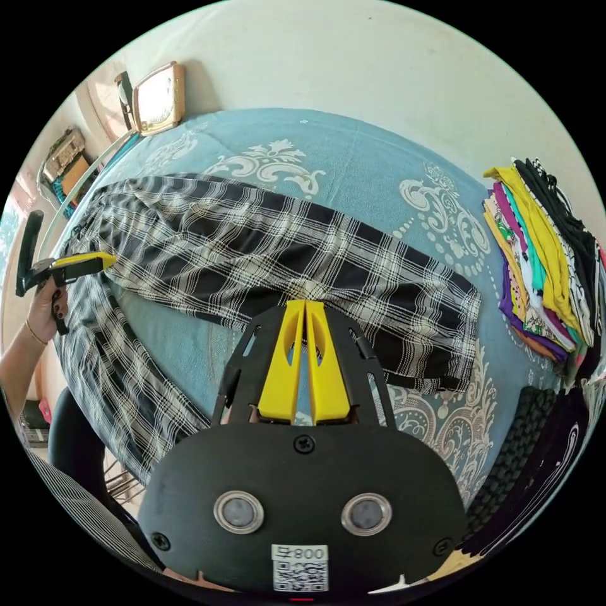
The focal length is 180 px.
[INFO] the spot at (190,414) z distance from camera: 208 mm
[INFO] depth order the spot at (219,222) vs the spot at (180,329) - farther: The spot at (219,222)
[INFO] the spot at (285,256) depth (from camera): 274 mm
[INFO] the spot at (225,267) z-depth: 260 mm
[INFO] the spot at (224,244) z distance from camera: 281 mm
